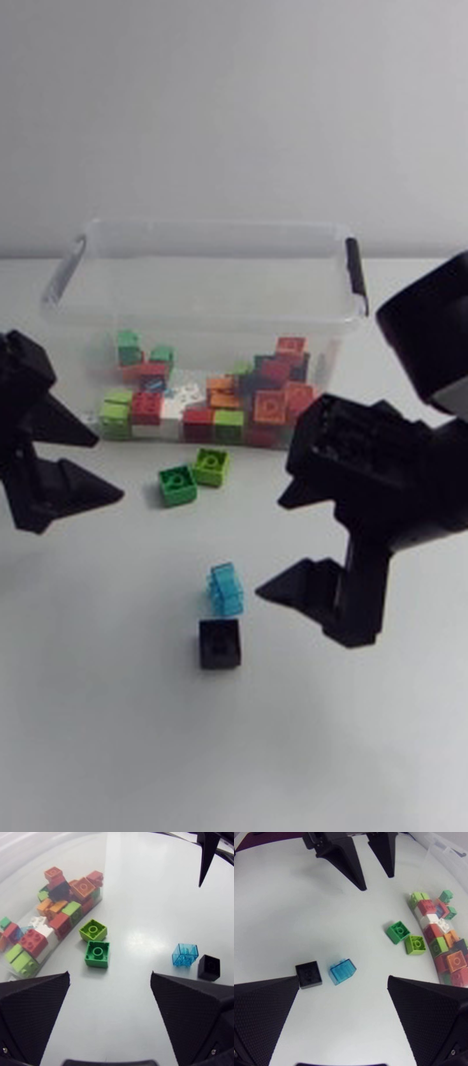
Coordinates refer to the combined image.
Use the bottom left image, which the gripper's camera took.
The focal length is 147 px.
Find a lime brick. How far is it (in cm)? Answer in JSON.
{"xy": [93, 930], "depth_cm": 23.8}
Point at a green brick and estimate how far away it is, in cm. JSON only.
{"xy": [97, 953], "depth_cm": 21.6}
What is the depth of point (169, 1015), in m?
0.072
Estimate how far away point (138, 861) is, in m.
0.426
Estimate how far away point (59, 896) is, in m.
0.186
